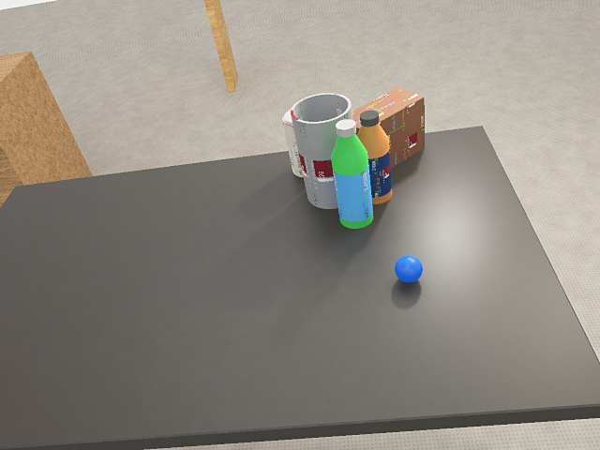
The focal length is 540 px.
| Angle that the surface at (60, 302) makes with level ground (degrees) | 0° |
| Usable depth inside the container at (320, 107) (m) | 0.17 m |
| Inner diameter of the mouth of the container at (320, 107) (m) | 0.09 m |
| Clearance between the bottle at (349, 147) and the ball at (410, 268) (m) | 0.12 m |
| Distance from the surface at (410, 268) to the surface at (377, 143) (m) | 0.22 m |
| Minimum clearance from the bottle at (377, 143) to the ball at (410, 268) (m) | 0.17 m |
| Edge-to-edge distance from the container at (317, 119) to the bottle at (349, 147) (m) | 0.01 m |
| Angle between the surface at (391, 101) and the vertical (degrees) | 90° |
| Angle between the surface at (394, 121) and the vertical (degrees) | 0° |
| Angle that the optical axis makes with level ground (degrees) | 39° |
